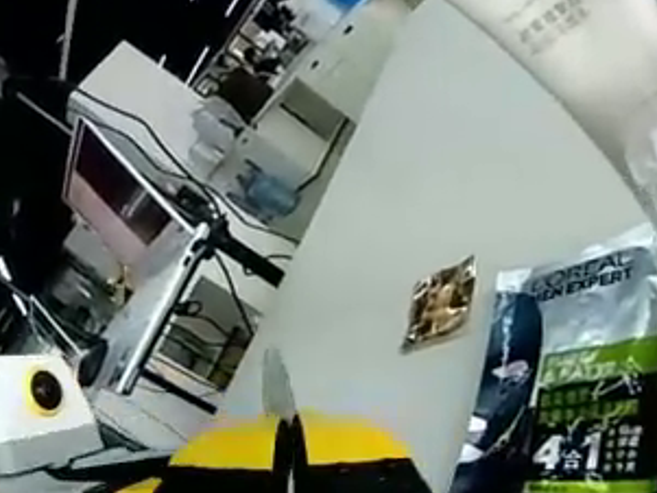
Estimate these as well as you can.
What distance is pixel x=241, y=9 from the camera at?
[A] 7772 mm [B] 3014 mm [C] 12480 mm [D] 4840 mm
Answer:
D
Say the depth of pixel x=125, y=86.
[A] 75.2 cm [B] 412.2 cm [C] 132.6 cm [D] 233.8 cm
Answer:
B
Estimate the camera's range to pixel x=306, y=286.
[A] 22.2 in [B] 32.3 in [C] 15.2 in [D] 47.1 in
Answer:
A
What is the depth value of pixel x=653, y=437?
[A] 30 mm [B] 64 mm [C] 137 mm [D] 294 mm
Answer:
C
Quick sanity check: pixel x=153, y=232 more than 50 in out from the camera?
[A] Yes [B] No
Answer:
B
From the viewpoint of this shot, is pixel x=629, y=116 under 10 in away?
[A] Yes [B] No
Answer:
A
